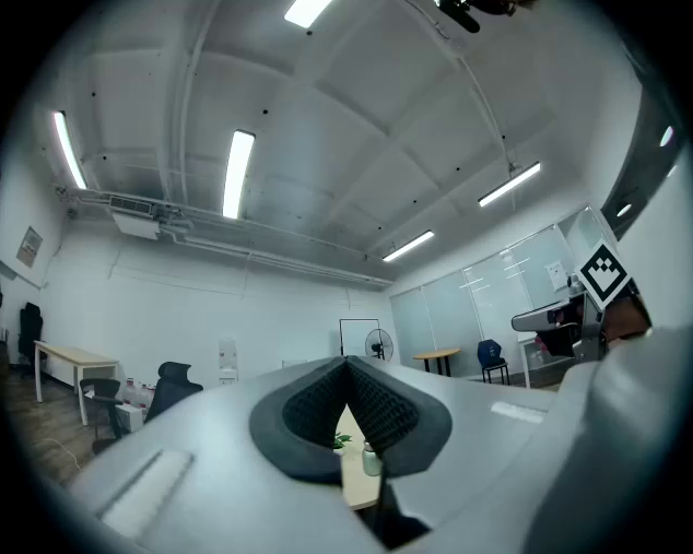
Input: dist the surface at (x=354, y=285) to the surface at (x=246, y=245)?
A. 1.53 metres
B. 5.04 metres
C. 2.78 metres
D. 9.13 metres
Output: C
Input: Please report the distance between the lens and the surface at (x=279, y=363).
A. 2.58 metres
B. 4.73 metres
Output: A
Input: Report the depth value at the surface at (x=246, y=245).
A. 2.93 metres
B. 5.38 metres
Output: A
Input: Depth of the surface at (x=272, y=271) from the viewer?
A. 3.19 metres
B. 18.70 metres
C. 10.37 metres
D. 5.75 metres
Output: A
